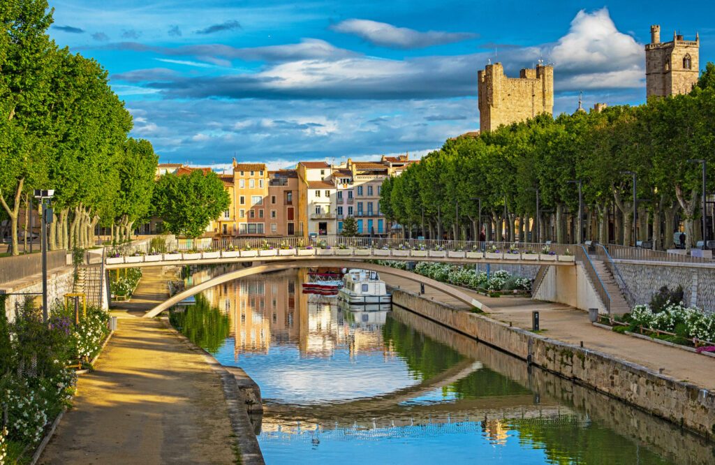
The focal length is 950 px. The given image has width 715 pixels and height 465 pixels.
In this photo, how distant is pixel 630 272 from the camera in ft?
168

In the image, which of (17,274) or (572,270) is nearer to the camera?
(17,274)

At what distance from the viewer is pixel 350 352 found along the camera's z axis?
52.7 meters

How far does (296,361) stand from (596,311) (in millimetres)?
15442

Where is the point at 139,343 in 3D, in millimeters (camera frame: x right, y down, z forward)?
(-9713, 4958, 42250)

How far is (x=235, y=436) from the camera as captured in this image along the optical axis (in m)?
24.7

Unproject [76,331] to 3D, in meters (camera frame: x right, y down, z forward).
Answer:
(-10.22, 3.62, 34.50)

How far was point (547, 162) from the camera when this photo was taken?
221 feet

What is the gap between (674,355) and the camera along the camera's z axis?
1409 inches

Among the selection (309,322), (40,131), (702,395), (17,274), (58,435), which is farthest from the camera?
(309,322)

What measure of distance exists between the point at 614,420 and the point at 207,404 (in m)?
14.4

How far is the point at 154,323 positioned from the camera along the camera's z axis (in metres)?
51.8

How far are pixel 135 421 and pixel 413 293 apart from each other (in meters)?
48.6

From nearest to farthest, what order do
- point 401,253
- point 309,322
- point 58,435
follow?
point 58,435 → point 401,253 → point 309,322

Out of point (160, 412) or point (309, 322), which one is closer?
point (160, 412)

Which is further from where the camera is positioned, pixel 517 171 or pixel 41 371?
pixel 517 171

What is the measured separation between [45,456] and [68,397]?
5572 millimetres

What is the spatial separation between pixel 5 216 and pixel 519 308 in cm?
3693

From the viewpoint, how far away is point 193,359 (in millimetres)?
38688

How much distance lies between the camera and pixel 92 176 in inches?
2196

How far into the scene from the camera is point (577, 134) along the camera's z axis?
221 feet

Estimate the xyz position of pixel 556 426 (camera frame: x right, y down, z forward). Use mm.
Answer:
(7057, 6884, 33719)

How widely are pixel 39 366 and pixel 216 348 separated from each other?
27531 mm
